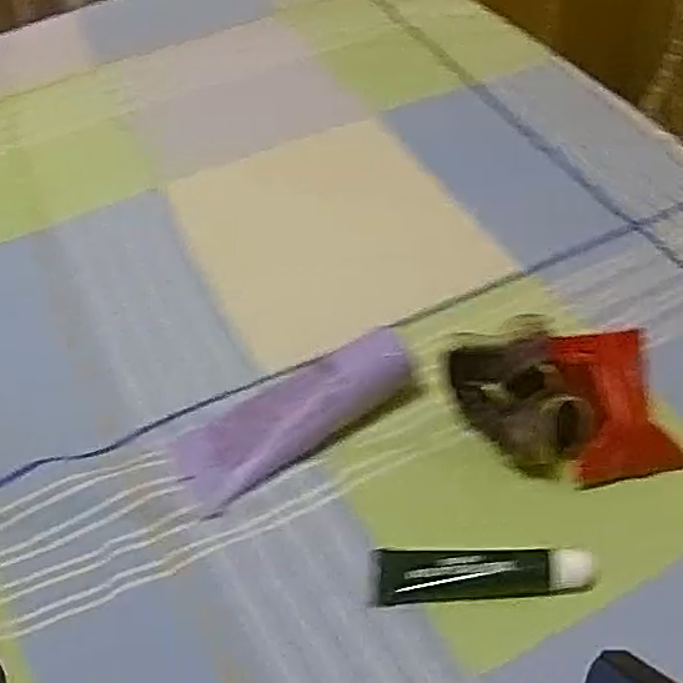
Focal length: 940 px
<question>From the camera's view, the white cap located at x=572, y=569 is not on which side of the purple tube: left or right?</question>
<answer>Left.</answer>
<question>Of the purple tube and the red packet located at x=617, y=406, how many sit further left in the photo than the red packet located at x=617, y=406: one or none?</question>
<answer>One.</answer>
